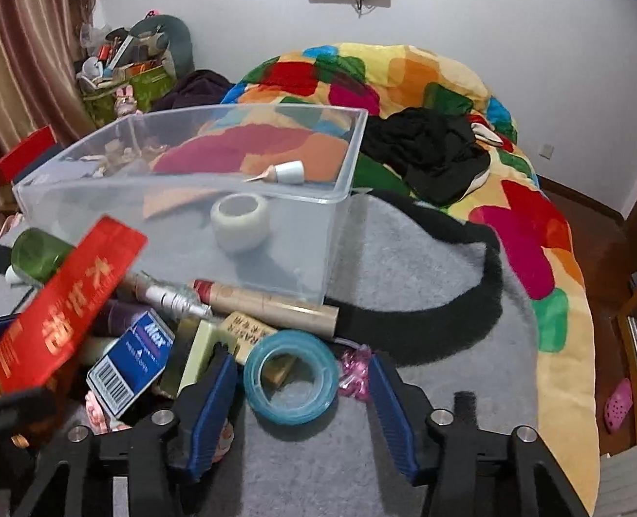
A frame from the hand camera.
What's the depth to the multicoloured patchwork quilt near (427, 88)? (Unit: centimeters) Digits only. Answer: 67.3
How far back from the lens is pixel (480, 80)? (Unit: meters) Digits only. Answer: 0.692
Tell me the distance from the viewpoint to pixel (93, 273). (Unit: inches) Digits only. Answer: 4.6
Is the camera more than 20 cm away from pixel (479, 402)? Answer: Nope.
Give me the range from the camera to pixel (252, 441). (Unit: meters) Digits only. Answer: 0.108
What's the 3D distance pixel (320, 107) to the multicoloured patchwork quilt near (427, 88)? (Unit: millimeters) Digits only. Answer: 625
